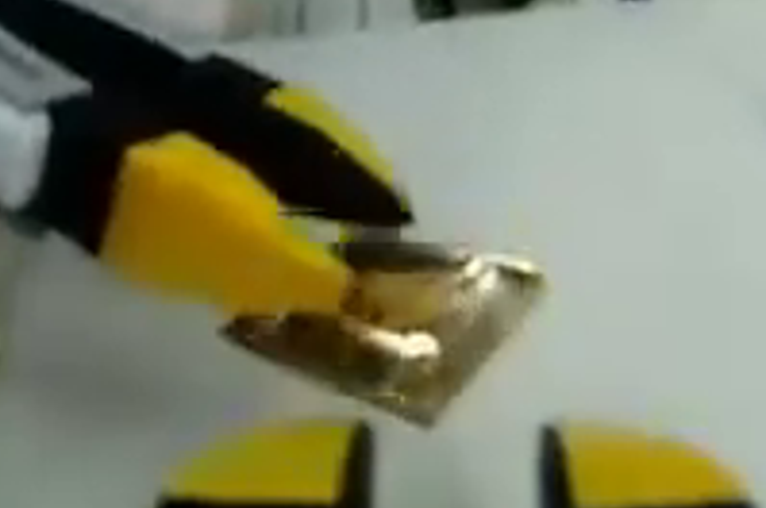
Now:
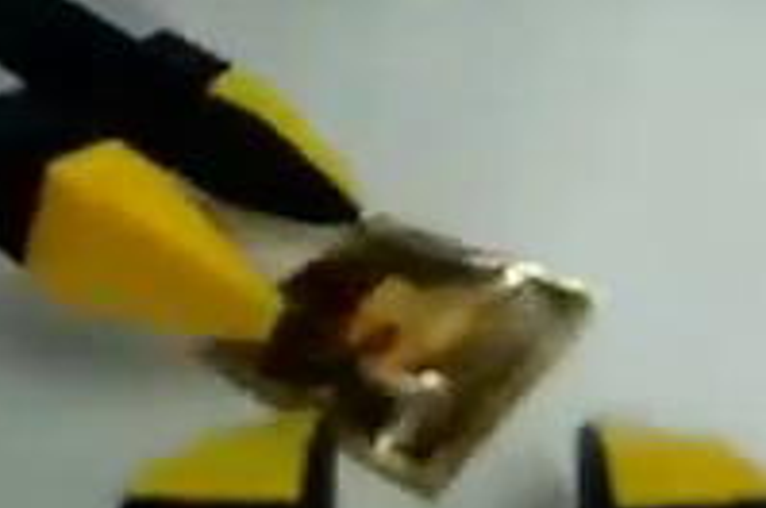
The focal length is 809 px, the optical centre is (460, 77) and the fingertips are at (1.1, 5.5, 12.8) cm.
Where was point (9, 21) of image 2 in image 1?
[72, 39]
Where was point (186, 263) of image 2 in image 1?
[261, 242]
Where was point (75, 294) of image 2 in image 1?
[150, 279]
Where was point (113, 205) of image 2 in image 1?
[193, 185]
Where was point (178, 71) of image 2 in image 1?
[235, 85]
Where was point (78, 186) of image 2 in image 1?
[158, 169]
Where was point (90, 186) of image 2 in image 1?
[169, 168]
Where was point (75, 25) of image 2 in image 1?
[131, 46]
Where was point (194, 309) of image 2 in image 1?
[266, 286]
